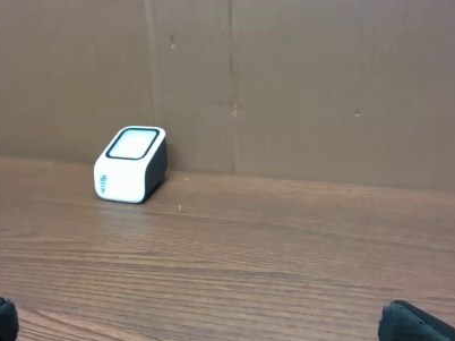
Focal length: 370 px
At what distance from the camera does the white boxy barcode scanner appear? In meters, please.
0.558

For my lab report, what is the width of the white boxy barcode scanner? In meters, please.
0.115

